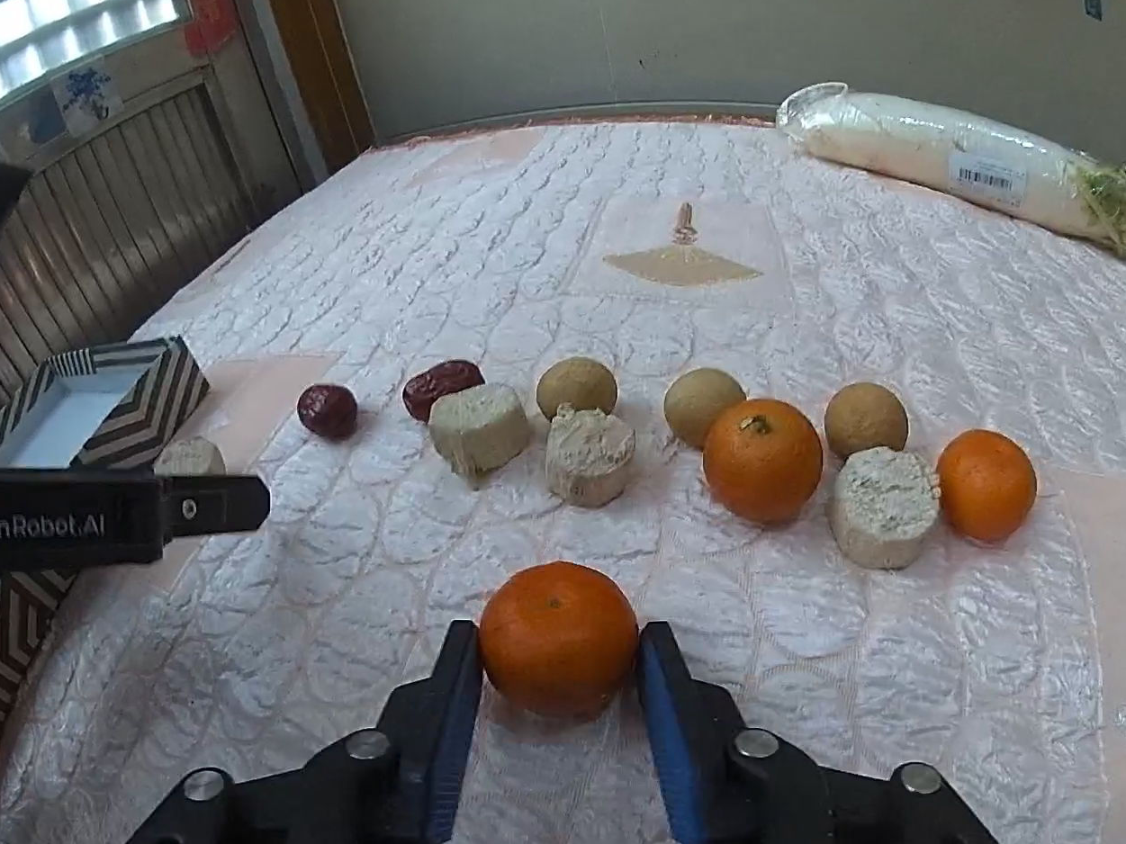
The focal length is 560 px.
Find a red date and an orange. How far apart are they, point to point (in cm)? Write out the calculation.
Red date: at (446, 377), depth ≈ 18.8 cm
Orange: at (761, 446), depth ≈ 12.9 cm
Difference across the image ≈ 9.2 cm
Depth difference = 18.8 − 12.9 = 5.9 cm
Total distance = √(difference across the image² + depth difference²) = √(9.2² + 5.9²) = 10.9 cm
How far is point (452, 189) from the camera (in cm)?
38.1
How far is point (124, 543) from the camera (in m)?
0.097
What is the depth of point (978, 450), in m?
0.119
